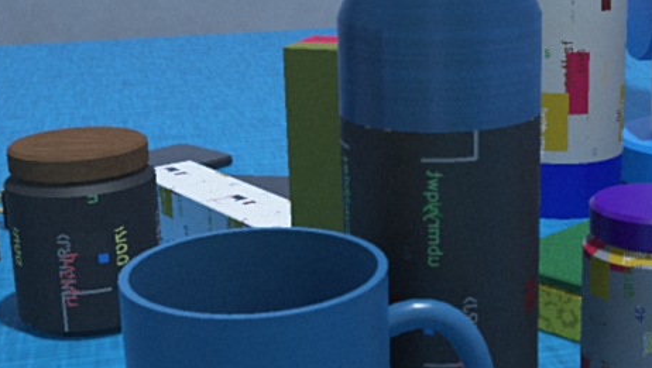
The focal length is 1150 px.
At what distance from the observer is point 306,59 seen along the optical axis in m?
0.544

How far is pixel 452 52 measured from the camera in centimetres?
38.9

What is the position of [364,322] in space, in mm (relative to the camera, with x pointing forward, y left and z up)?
(355, -12, -43)

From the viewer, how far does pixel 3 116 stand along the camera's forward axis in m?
1.183

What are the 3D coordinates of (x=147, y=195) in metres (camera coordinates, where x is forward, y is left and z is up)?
(0.621, 0.095, -0.006)

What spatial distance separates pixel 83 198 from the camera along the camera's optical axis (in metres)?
0.596

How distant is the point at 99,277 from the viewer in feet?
1.997

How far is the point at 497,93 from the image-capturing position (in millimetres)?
397

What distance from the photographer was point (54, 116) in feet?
3.854

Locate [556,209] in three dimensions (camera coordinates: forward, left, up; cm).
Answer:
(78.4, -15.8, -1.8)

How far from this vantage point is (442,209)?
0.404 meters

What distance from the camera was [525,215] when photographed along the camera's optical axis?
0.418 metres
